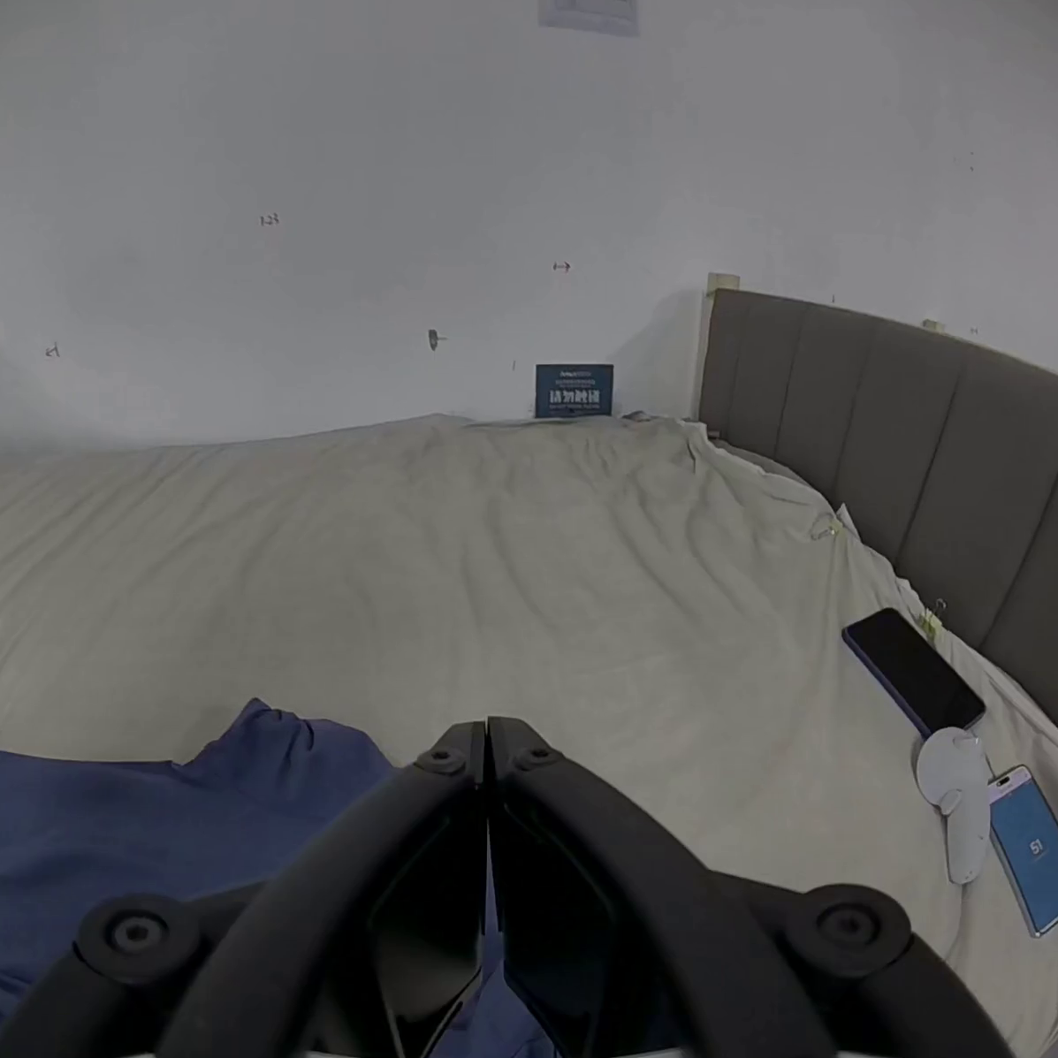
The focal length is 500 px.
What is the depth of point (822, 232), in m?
0.961
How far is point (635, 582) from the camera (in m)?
0.518
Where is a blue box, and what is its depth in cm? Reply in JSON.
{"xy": [568, 390], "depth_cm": 110.0}
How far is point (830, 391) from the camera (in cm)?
59.9
